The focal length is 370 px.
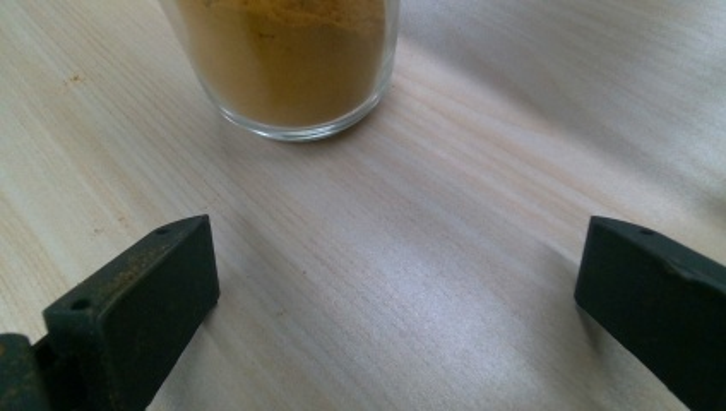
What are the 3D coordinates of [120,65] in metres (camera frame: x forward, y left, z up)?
(0.159, 0.104, 0.060)

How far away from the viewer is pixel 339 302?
11.7 centimetres

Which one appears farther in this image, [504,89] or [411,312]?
[504,89]

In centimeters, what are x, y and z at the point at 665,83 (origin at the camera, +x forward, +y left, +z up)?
(15.6, -12.7, 5.1)

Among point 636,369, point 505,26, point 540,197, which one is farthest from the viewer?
point 505,26

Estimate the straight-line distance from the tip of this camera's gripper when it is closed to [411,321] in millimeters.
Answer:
30

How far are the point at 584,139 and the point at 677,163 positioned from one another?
34mm

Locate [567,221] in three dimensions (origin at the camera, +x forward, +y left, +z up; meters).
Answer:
(0.129, -0.071, -0.006)

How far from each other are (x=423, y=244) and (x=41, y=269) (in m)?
0.126

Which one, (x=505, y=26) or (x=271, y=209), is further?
(x=505, y=26)

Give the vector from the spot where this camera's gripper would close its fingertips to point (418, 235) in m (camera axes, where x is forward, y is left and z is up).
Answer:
(0.014, -0.010, -0.004)

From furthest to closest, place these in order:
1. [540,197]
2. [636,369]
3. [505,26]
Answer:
[505,26] > [540,197] > [636,369]

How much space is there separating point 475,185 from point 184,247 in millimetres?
98

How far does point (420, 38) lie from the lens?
0.166 metres

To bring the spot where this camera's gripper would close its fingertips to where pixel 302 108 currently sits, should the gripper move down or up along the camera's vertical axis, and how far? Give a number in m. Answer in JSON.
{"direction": "up", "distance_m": 0.040}

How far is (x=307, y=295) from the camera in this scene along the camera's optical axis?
11.8cm

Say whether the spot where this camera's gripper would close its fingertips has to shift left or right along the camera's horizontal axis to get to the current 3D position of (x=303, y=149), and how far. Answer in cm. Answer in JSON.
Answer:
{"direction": "left", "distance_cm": 3.1}

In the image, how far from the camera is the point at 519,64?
0.159 m

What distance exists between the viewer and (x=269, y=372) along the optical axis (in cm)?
10.8

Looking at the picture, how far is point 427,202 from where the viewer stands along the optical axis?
132 millimetres

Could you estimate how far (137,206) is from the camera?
5.16 inches

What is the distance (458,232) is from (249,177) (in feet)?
0.253

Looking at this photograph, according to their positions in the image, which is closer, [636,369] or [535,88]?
[636,369]

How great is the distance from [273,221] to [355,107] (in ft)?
0.169

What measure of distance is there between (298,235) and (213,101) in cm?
6.0

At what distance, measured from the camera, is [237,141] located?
0.144 meters

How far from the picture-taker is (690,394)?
0.212 feet
